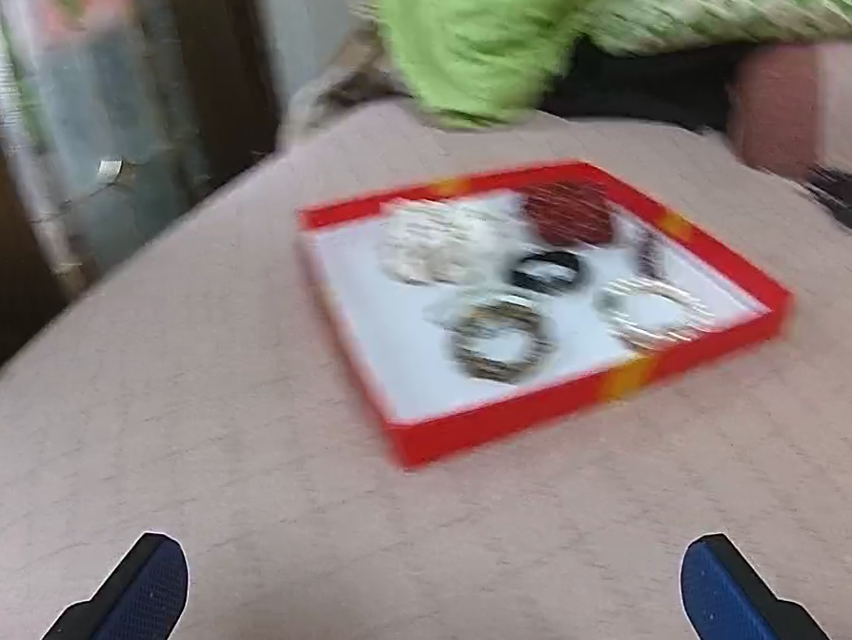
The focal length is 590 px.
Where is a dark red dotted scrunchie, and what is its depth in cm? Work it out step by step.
Position in the image: (570, 215)
Endpoints: (525, 215), (610, 213)
Size in pixels = √((610 - 525)² + (215 - 213)²) = 85 px
Real size ≈ 6.3 cm
Distance from the camera = focal length · real size / size in pixels = 590 · 6.3 / 85 = 43.7 cm
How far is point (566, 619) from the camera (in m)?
0.206
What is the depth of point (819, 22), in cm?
48.6
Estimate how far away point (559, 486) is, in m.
0.258
